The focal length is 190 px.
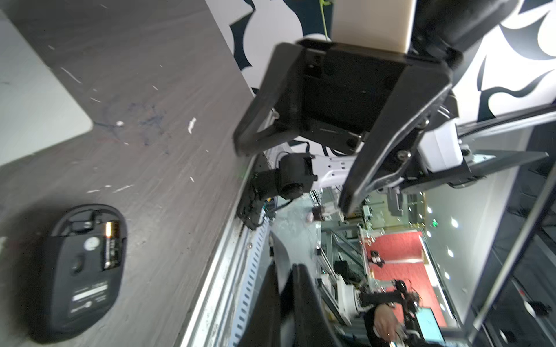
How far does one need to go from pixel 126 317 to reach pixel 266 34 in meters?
0.629

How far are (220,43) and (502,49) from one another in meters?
0.732

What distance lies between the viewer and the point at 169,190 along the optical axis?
0.894 ft

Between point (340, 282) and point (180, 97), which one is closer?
point (180, 97)

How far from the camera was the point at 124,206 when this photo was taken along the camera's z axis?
218 millimetres

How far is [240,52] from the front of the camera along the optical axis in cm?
59.7

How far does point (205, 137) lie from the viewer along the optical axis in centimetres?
36.0

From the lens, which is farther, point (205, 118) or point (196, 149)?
point (205, 118)

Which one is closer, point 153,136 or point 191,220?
point 153,136

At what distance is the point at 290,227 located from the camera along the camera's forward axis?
2.097ft

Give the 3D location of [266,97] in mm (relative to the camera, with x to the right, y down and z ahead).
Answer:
(-9, -36, 107)

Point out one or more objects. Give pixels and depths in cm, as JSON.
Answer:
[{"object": "battery", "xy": [112, 243], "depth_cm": 17.9}, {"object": "wireless mouse receiver", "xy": [81, 224], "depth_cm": 16.0}]

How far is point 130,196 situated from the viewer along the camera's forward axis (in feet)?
0.739

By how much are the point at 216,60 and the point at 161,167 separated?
0.293 m

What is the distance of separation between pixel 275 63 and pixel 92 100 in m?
0.224

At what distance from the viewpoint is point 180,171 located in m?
0.296

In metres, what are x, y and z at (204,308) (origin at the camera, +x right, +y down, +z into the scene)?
(-0.115, 0.193, 0.282)

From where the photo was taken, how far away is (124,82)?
0.247 meters
